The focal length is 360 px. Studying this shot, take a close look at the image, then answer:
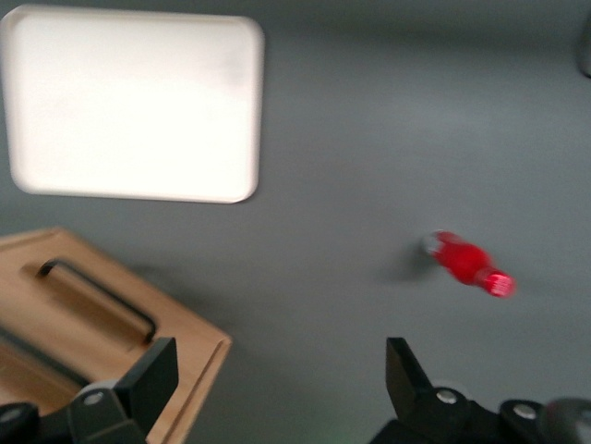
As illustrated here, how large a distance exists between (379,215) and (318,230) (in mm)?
99

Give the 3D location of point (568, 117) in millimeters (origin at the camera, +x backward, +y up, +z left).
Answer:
(-530, 159, -405)

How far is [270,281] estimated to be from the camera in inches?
22.99

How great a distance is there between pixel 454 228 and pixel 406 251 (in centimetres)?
8.4

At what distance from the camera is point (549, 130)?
0.534 m

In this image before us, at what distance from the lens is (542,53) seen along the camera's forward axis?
51.6 centimetres

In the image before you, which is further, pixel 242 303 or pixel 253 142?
pixel 242 303

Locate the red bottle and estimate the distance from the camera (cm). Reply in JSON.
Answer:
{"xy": [469, 265], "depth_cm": 43.2}

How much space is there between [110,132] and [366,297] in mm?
482

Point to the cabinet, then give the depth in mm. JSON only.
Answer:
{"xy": [83, 324], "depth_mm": 433}

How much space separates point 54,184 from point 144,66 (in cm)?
23.7

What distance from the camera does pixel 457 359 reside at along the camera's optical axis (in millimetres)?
600

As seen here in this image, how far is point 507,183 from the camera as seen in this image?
549mm

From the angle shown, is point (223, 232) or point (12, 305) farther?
point (223, 232)

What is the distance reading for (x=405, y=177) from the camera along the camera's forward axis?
1.806ft

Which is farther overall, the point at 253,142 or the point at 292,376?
the point at 292,376

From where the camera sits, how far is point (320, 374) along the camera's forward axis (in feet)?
2.000

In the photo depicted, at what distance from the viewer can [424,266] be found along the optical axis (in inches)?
22.61

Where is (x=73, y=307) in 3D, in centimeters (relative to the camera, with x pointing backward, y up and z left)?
(-44.8, -10.8, 28.8)
